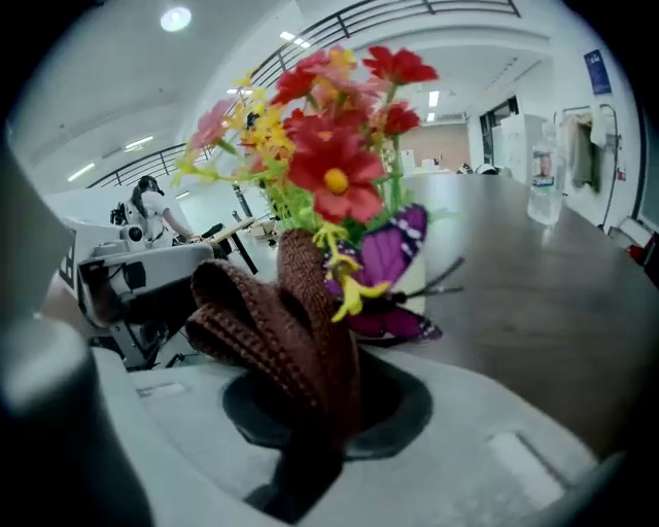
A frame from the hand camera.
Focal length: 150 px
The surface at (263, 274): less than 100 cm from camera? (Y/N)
N

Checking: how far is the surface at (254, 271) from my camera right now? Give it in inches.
about 73.0 in

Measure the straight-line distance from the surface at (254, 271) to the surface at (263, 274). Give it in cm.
about 13.3 cm

